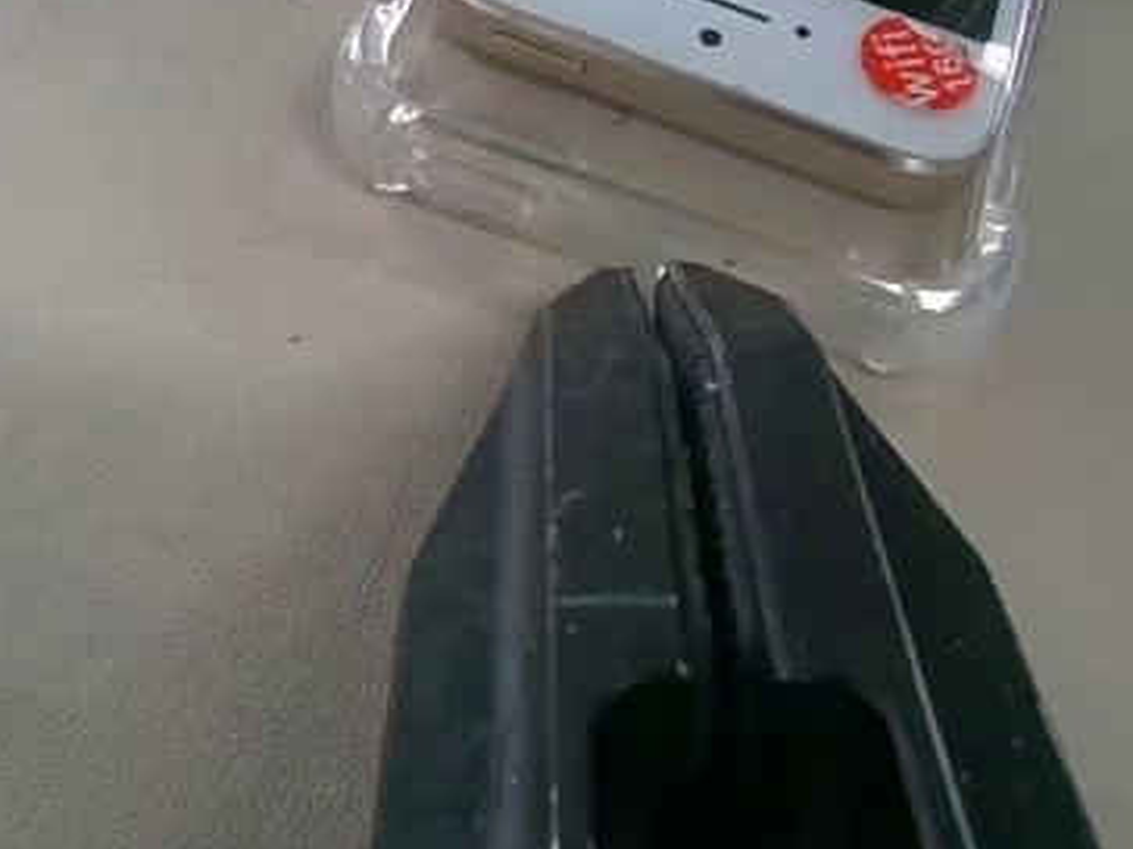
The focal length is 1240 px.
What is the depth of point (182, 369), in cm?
10.0
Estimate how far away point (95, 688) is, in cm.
8.6
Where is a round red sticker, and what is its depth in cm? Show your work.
Position in the image: (922, 70)
Edges: (864, 43), (971, 93)
Apparent size = sqrt((971 - 864)^2 + (93 - 43)^2) = 118 px
Physical size: about 1.1 cm
Distance from the camera = focal length * physical size / apparent size = 1240 * 1.1 / 118 = 11.6 cm
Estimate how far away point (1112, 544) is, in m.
0.10
